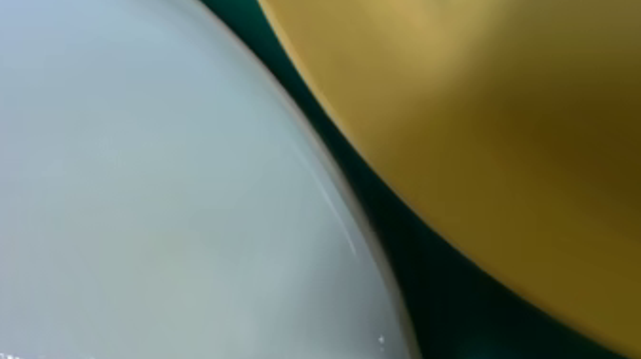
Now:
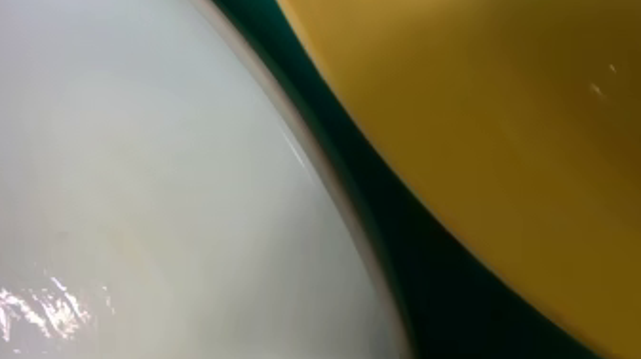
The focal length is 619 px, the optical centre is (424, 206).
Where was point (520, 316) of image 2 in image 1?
[491, 300]
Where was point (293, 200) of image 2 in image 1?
[293, 210]
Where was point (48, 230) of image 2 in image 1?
[78, 253]
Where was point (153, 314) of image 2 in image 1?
[172, 322]
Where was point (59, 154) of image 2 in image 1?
[89, 185]
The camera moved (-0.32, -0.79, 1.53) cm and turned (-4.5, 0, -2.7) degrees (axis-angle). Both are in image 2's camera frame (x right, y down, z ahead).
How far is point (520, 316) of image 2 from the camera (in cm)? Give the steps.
Same point in image 1: (491, 300)
Lens distortion: small
Without the rotation = (491, 300) rotated by (4.5, 0, 2.7) degrees = (487, 254)
Shift in y = 254 - 316 = -62 px
Pixels from centre = 254 - 206 = 48 px
Depth = (focal length × move down - pixels from centre × move ahead) / shift = (619 × (-0.79) - 48 × 1.53) / (-62) = (-489.01 - 73.44) / (-62) = -562.45 / (-62) = 9.1 cm
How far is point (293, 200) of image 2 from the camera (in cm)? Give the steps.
Same point in image 1: (293, 210)
Lens distortion: small
Without the rotation = (293, 210) rotated by (4.5, 0, 2.7) degrees = (294, 155)
Shift in y = 155 - 200 = -45 px
Pixels from centre = 155 - 206 = -51 px
Depth = (focal length × move down - pixels from centre × move ahead) / shift = (619 × (-0.79) - (-51) × 1.53) / (-45) = (-489.01 - (-78.03)) / (-45) = -410.98 / (-45) = 9.1 cm
